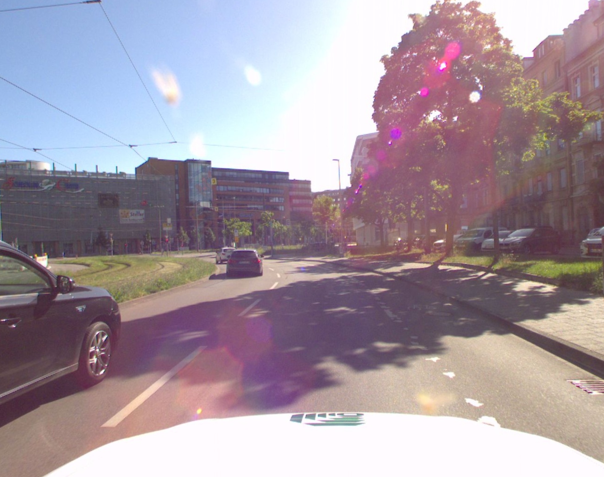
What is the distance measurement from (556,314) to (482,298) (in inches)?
102

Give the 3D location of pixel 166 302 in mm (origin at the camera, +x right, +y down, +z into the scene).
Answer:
(-3575, 1695, 12228)

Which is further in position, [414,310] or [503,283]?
[503,283]

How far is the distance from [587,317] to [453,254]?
718 inches

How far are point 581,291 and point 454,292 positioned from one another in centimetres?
303

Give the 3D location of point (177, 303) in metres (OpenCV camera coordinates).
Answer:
(-3.25, 1.69, 12.10)

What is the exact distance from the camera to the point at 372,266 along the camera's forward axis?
2597 centimetres

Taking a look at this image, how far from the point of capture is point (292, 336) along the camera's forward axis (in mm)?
7314

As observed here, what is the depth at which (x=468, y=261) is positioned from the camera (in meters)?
19.9

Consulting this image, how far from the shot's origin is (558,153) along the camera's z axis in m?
42.2

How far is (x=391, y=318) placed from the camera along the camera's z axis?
8.81 m

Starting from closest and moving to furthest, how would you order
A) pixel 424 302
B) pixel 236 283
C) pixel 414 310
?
pixel 414 310 → pixel 424 302 → pixel 236 283

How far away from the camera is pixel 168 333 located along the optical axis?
787 centimetres

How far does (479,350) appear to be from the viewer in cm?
611

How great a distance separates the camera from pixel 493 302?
379 inches

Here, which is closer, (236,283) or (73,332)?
(73,332)

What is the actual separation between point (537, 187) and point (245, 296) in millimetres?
43219

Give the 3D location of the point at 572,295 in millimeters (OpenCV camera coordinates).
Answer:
(5715, 1198, 9278)

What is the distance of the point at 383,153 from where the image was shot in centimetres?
2131

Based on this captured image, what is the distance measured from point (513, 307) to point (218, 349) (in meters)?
5.77

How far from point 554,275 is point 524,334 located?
5687mm

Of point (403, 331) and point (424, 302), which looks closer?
point (403, 331)

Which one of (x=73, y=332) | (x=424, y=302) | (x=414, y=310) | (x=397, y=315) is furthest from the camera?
(x=424, y=302)
